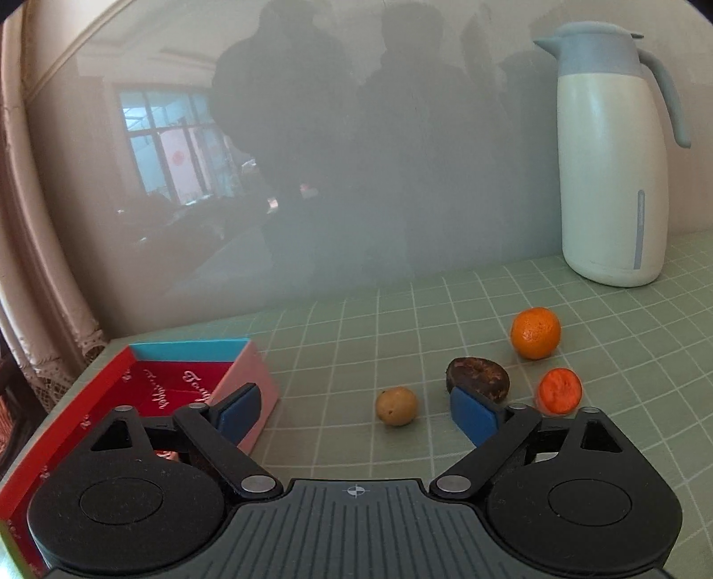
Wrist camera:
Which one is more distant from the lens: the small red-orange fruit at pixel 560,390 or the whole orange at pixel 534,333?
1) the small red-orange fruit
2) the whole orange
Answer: 2
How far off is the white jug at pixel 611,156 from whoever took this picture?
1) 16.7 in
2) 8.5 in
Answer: 2
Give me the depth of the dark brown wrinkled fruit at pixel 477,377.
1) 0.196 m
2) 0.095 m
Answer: 1
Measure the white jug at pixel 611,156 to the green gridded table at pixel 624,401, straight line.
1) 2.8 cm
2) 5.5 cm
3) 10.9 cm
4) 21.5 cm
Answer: 4
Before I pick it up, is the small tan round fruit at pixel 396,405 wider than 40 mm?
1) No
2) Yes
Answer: 1
